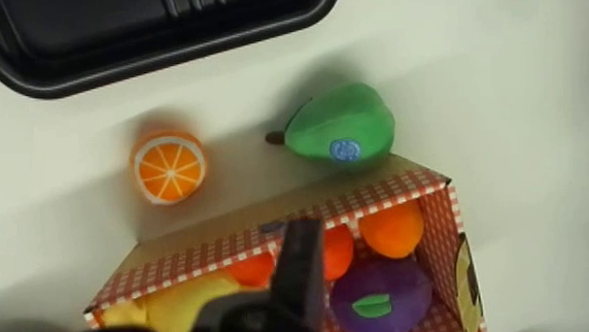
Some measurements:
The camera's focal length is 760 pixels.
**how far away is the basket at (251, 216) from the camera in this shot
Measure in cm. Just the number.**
59.0

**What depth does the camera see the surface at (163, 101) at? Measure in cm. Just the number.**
57.1

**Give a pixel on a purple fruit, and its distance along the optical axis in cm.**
(382, 300), 60.4cm

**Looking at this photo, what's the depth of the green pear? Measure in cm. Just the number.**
54.1

